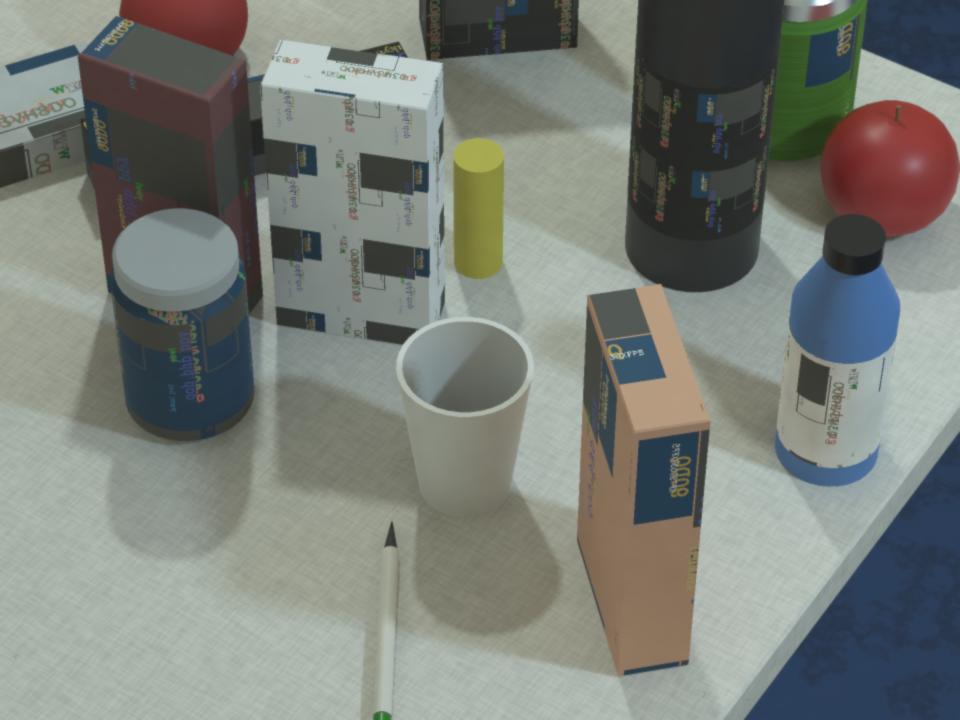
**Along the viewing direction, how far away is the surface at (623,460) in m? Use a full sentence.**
Judging by eye, the surface at (623,460) is 1.31 metres from the camera.

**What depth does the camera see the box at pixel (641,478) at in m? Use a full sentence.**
The estimated depth of the box at pixel (641,478) from the camera is 1.30 metres.

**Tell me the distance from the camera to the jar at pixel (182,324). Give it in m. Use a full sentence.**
The jar at pixel (182,324) appears at a camera distance of 1.45 metres.

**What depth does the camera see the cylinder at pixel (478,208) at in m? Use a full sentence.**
The cylinder at pixel (478,208) lies at roughly 1.56 metres from the camera.

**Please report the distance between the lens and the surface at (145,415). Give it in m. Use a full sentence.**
The picture puts the surface at (145,415) at a depth of 1.50 metres.

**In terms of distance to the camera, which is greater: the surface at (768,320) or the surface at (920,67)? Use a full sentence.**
Of the surface at (768,320) and the surface at (920,67), the camera is farther from the surface at (920,67).

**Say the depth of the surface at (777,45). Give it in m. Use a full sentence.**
Along the camera's viewing axis, the surface at (777,45) is 1.50 metres out.

